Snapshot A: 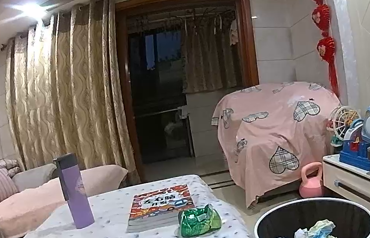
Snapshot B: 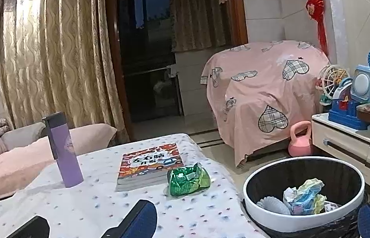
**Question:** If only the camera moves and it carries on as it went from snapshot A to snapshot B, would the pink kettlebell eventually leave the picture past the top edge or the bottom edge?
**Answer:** the top edge

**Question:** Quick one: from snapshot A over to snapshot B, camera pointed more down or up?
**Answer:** down

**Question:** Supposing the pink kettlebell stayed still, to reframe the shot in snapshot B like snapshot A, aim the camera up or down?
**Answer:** up

